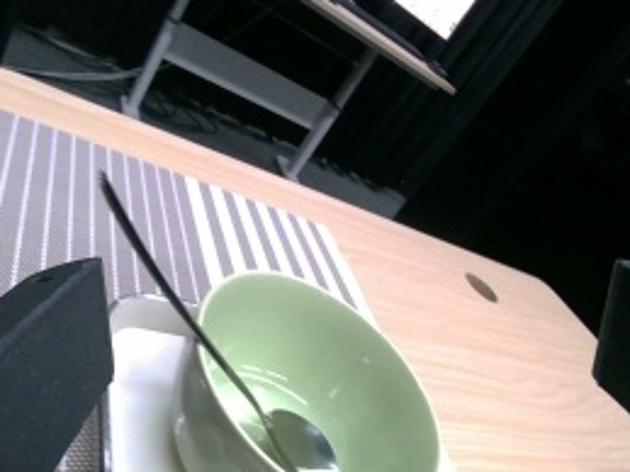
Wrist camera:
In the actual world, the spot at (499, 405) is how far from the handle at (154, 273)? Roughly is fine.
37 centimeters

The handle at (154, 273) is how far from the camera? Roughly is fine.
17 centimeters

How far does the spot at (307, 13) sit from the spot at (137, 215)? Roughly is fine.
199 centimeters

How far into the scene is the spot at (334, 86), counting from the camera? Roughly is fine.
236 centimeters

The spot at (439, 198) nearer to the lens than the spot at (499, 405)?
no

